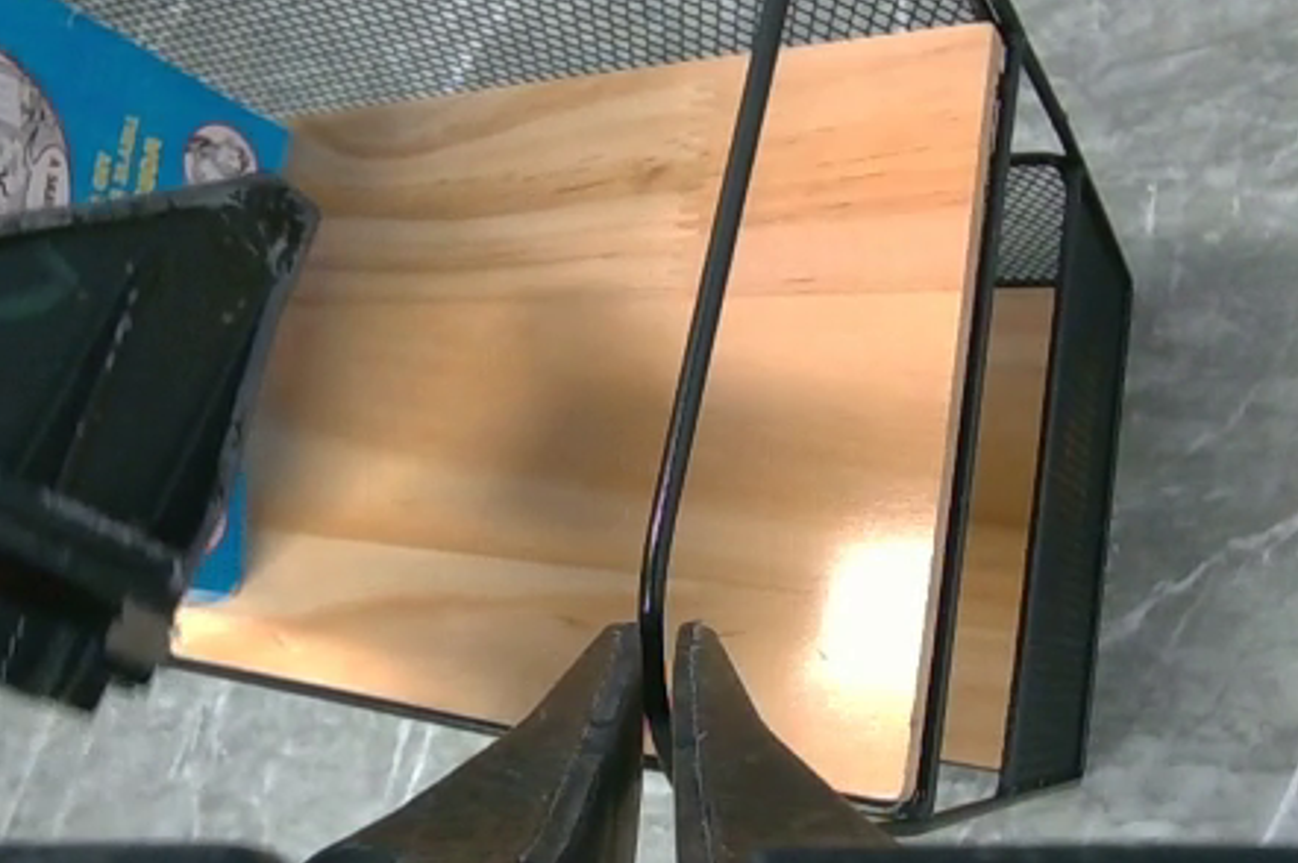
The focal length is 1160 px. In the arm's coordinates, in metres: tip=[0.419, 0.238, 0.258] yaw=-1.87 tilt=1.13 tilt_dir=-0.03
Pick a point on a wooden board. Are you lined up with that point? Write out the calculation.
Wooden board: pixel (456, 444)
Going straight down, the gripper lands at: (874, 680)
Gap right in the picture ≈ -0.101 m
Gap up in the picture ≈ 0.057 m
Picture right, in the arm's axes = (cos(yaw), sin(yaw)) = (cos(-1.87), sin(-1.87)) = (-0.295, -0.956)
Picture up, in the arm's axes = (-sin(yaw), cos(yaw)) = (0.956, -0.295)
Move = gap right · picture right + gap up · picture up = -0.101 · (-0.295, -0.956) + 0.057 · (0.956, -0.295) = (0.084, 0.080) m
New position = tip + move = (0.419, 0.238) + (0.084, 0.080) = (0.503, 0.318) m
Length of the move = √(0.084² + 0.080²) = 0.116 m
Lined up (within 0.02 m)? 0.116 ≥ 0.02, so no
